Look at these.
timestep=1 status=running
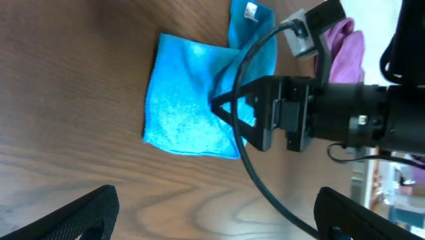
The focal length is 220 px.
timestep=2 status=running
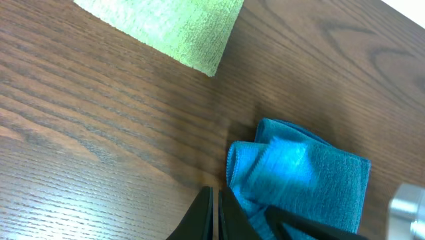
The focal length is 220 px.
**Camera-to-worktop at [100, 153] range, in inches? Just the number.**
7.5

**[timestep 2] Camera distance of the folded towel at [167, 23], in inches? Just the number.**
7.6

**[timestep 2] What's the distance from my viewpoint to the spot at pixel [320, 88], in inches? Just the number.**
10.9

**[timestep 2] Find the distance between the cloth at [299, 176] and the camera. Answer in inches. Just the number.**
8.0

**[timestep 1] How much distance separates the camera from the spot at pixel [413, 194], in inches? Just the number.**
59.3

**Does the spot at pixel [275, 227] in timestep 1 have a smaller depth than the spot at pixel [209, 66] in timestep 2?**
no

